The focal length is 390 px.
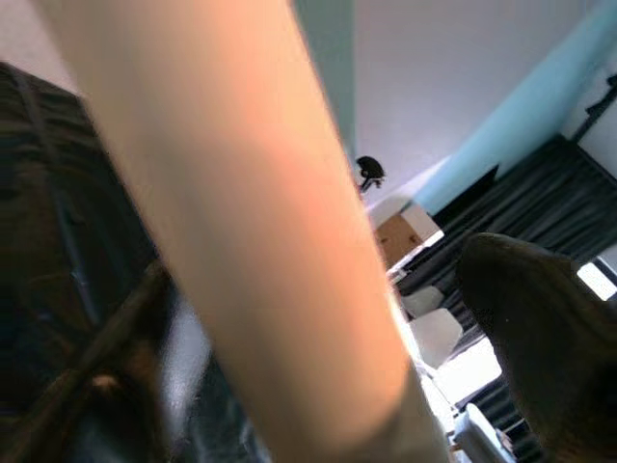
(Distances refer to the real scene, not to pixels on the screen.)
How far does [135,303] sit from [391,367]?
0.04m

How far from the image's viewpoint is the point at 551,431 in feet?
0.21

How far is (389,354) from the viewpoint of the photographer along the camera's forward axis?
2.51 inches

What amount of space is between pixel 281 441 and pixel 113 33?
0.219 feet

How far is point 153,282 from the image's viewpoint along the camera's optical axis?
0.220ft

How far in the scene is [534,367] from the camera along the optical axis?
0.229ft

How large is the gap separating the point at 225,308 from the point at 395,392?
0.03 metres

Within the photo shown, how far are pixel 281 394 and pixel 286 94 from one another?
1.81 inches

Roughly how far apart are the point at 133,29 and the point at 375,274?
0.162 ft

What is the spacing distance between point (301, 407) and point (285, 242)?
27mm

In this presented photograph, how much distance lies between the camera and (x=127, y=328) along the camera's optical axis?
0.199 ft

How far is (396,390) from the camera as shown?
6.5 cm

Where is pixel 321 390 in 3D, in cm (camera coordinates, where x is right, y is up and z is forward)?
(0.2, -2.5, 6.0)

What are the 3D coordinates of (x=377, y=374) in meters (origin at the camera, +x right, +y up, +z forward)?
(0.011, -0.023, 0.062)

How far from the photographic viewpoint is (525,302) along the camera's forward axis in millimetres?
72

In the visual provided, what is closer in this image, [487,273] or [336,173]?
[336,173]

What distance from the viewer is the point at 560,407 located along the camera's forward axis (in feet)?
0.21

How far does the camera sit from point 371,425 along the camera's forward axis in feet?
0.21

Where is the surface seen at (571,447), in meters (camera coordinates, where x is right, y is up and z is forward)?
(0.042, -0.035, 0.062)
